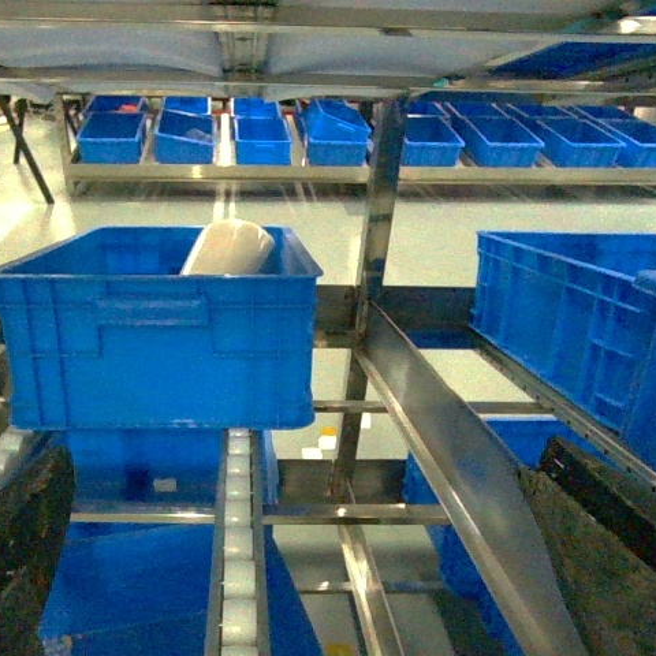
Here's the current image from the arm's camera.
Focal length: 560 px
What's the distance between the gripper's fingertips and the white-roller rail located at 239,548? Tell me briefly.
Something like 35.7 cm.
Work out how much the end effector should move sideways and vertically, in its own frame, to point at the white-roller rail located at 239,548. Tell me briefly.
It's 2.1 cm to the left and 28.6 cm down.
